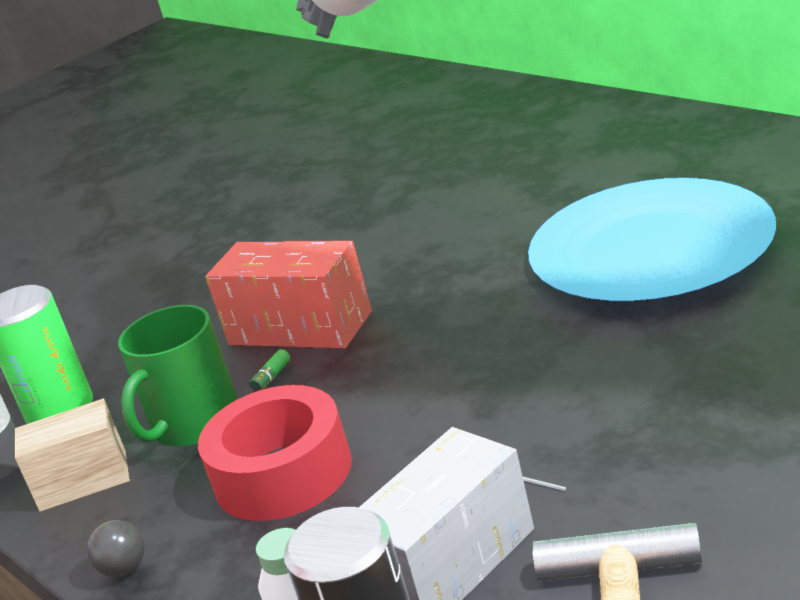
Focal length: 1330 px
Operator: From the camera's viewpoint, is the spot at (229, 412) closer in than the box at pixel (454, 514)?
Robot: No
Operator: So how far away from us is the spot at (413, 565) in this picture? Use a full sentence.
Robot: The range from the camera to the spot at (413, 565) is 86.4 cm.
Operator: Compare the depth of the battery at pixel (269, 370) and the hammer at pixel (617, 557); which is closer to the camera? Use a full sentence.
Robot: Of the battery at pixel (269, 370) and the hammer at pixel (617, 557), nearest the camera position is the hammer.
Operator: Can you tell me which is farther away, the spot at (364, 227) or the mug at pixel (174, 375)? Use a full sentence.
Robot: Out of the spot at (364, 227) and the mug at pixel (174, 375), the one further from the camera is the spot at (364, 227).
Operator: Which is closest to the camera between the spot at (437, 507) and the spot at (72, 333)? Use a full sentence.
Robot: Between the spot at (437, 507) and the spot at (72, 333), the lens is nearest to the spot at (437, 507).
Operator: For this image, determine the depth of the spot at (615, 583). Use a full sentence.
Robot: The distance between the lens and the spot at (615, 583) is 85.5 cm.
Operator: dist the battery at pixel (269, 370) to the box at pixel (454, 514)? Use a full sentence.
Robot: distance from the battery at pixel (269, 370) to the box at pixel (454, 514) is roughly 36.5 cm
